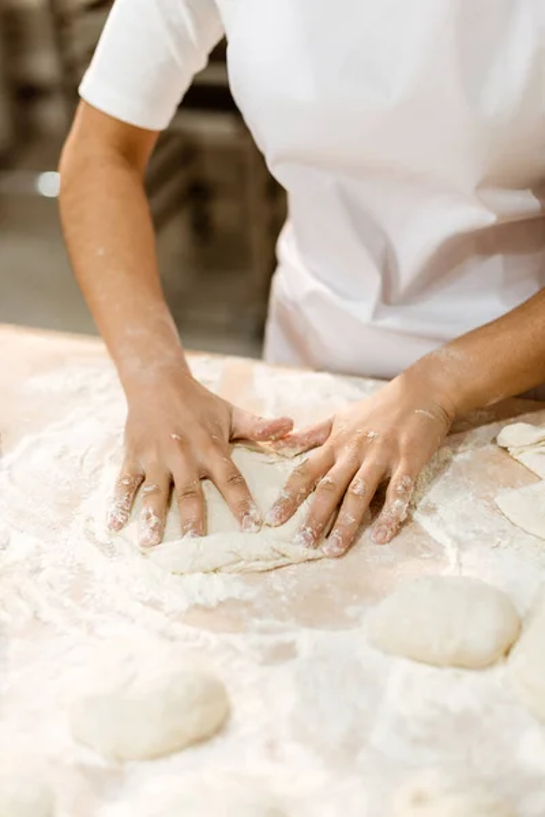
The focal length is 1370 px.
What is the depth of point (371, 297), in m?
1.518
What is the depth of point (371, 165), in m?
1.392
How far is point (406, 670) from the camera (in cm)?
116.0
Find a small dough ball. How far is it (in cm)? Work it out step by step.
Pixel: (149, 708)
Edges: (70, 722), (226, 695)
Apparent size = sqrt((226 - 70)^2 + (722 - 695)^2) = 158 px
Actual size ≈ 13.0 cm
Depth = focal length * actual size / apparent size = 1370 * 13.0 / 158 = 112.7 cm
